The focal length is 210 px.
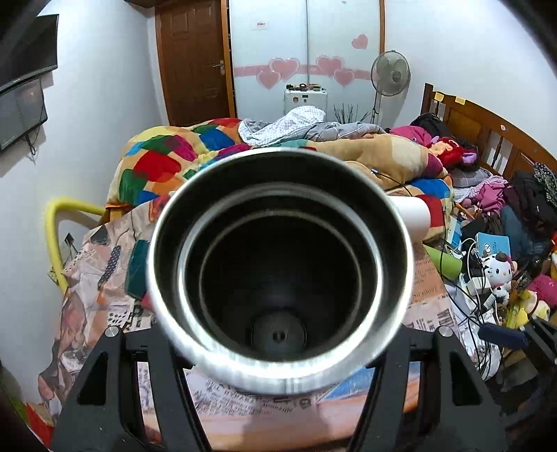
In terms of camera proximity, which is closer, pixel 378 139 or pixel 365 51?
pixel 378 139

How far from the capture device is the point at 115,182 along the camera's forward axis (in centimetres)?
64.6

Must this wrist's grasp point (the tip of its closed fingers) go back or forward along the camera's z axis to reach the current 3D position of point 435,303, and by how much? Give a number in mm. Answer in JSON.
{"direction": "forward", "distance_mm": 131}

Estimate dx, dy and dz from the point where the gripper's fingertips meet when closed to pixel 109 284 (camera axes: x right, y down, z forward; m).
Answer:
(-0.423, 0.116, 0.265)

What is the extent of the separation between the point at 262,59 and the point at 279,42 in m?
0.24

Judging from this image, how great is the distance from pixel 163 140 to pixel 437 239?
42.03 inches

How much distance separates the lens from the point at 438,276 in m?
0.30

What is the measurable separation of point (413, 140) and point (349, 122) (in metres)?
1.12

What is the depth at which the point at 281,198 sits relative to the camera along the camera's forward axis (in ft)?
0.33

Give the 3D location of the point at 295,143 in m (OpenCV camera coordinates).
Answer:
(0.063, -0.306, 0.771)

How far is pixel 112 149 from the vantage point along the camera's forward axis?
1.32 m

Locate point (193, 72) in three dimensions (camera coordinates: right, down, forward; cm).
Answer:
(-104.3, -185.4, 198.2)

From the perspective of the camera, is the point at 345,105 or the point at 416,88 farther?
the point at 345,105

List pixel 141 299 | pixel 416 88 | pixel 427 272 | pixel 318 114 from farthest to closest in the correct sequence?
pixel 416 88 → pixel 318 114 → pixel 427 272 → pixel 141 299

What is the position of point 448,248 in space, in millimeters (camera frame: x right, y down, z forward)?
(603, 88, 582)

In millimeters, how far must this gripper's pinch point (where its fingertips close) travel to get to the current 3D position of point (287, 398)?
188

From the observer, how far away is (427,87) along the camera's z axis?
1.06m

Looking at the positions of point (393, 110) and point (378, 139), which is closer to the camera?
point (378, 139)

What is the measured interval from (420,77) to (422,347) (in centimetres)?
202.5

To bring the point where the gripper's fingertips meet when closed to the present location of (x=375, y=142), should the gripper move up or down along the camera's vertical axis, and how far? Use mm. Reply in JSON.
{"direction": "up", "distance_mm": 314}

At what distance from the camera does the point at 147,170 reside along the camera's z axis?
0.61m

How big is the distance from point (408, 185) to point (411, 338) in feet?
2.35

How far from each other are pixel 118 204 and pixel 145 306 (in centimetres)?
62.7

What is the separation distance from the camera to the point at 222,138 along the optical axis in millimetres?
913

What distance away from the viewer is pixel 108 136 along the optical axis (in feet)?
4.08

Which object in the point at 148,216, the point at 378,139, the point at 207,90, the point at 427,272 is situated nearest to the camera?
the point at 427,272

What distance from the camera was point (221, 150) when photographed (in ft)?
2.77
